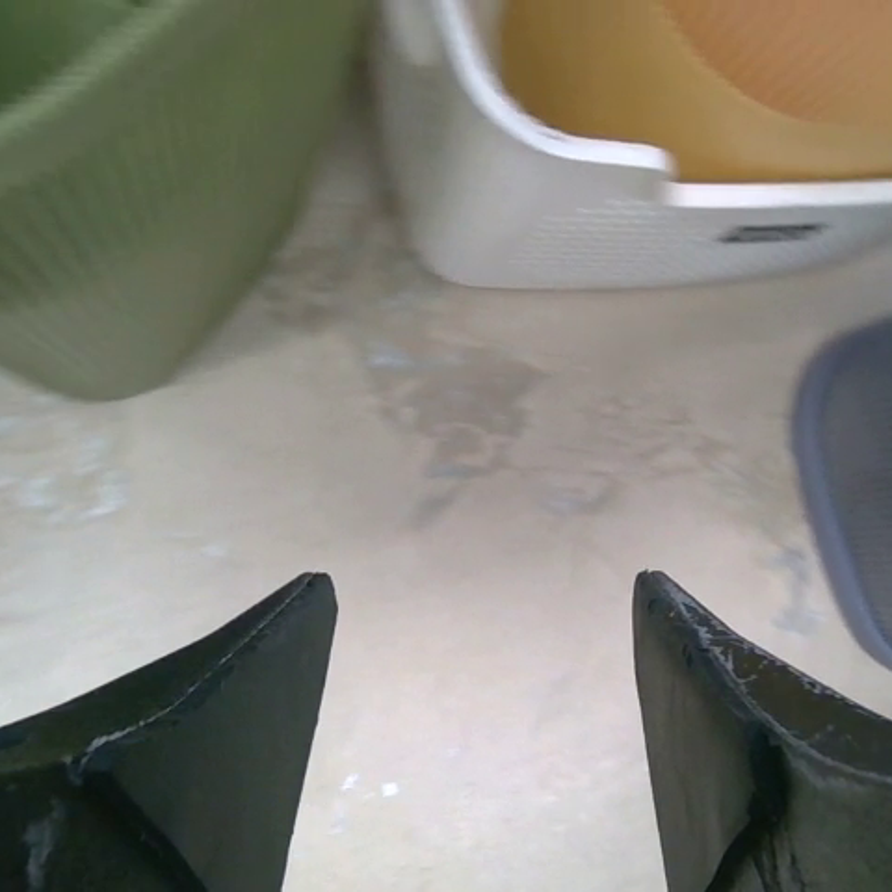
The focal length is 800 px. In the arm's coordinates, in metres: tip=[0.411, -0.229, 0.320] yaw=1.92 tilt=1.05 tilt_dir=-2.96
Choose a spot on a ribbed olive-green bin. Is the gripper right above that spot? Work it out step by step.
Ribbed olive-green bin: pixel (21, 166)
Spot straight below the gripper: (352, 597)
Offset right in the picture: about -0.087 m
Offset up in the picture: about 0.075 m
Picture right, in the arm's axes = (cos(yaw), sin(yaw)) = (cos(1.92), sin(1.92)) = (-0.342, 0.940)
Picture up, in the arm's axes = (-sin(yaw), cos(yaw)) = (-0.940, -0.342)
Move = offset right * picture right + offset up * picture up = -0.087 * (-0.342, 0.940) + 0.075 * (-0.940, -0.342) = (-0.041, -0.107) m
Goal = tip + move = (0.411, -0.229) + (-0.041, -0.107) = (0.370, -0.336) m
Distance to move = sqrt((-0.041)^2 + (-0.107)^2) = 0.115 m
Lined up (within 0.02 m)? 0.115 >= 0.02, so no
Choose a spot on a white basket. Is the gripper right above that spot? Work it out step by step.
White basket: pixel (541, 209)
Spot straight below the gripper: (352, 597)
Offset right in the picture: about 0.059 m
Offset up in the picture: about 0.158 m
Picture right, in the arm's axes = (cos(yaw), sin(yaw)) = (cos(1.92), sin(1.92)) = (-0.342, 0.940)
Picture up, in the arm's axes = (-sin(yaw), cos(yaw)) = (-0.940, -0.342)
Move = offset right * picture right + offset up * picture up = 0.059 * (-0.342, 0.940) + 0.158 * (-0.940, -0.342) = (-0.169, 0.001) m
Goal = tip + move = (0.411, -0.229) + (-0.169, 0.001) = (0.242, -0.228) m
Distance to move = sqrt((-0.169)^2 + 0.001^2) = 0.169 m
Lined up (within 0.02 m)? 0.169 >= 0.02, so no
